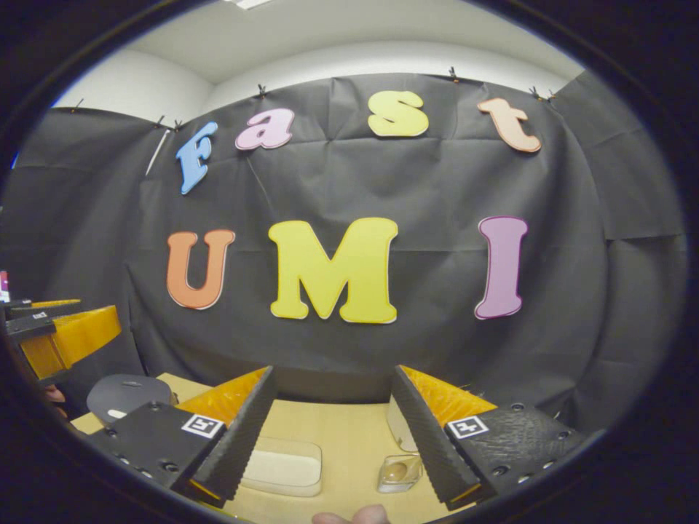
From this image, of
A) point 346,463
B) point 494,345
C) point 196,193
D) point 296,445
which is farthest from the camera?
point 196,193

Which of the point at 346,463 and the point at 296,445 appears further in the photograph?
the point at 296,445

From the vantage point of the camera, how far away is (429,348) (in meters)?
0.564

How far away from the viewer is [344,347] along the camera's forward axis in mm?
605

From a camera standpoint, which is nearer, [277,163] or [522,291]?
[522,291]

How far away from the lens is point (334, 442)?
44.8 cm

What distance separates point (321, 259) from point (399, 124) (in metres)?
0.557

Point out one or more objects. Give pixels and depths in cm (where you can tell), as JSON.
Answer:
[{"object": "dark-lidded rice cooker", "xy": [129, 398]}, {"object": "white holder", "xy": [395, 429], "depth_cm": 45.1}, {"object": "rice box", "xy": [281, 466]}, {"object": "small clear container", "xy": [397, 474]}]

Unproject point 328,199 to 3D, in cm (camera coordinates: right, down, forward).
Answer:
(-5.7, -20.1, 64.8)

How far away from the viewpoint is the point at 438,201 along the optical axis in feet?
1.970

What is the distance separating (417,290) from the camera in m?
0.578

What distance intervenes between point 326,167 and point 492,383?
0.903 m

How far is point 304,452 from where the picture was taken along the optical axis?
398mm

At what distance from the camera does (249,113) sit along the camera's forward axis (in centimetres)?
76.8

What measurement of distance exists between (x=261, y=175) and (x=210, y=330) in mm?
613

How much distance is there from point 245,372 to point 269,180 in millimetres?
710

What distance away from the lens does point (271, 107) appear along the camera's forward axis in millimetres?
751

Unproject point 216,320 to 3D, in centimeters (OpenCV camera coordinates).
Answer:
(-43.3, 21.0, 67.4)
